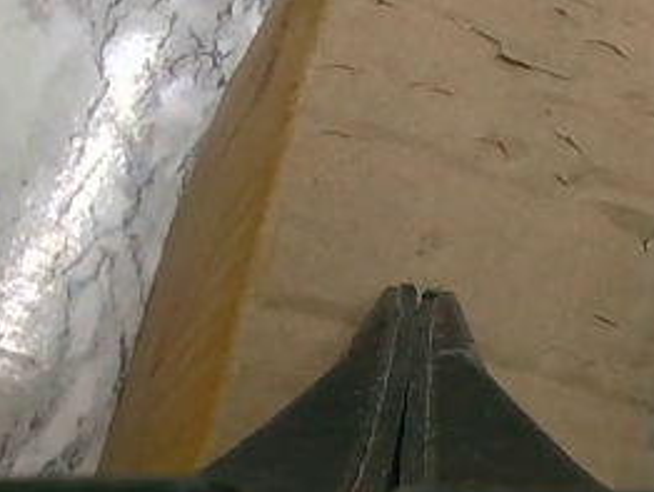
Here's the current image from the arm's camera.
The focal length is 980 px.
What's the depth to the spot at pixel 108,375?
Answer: 0.326 metres
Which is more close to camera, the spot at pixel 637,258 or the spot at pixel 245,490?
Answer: the spot at pixel 245,490
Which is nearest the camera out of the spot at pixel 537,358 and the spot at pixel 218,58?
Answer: the spot at pixel 537,358
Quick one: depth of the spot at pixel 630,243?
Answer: 0.173 metres
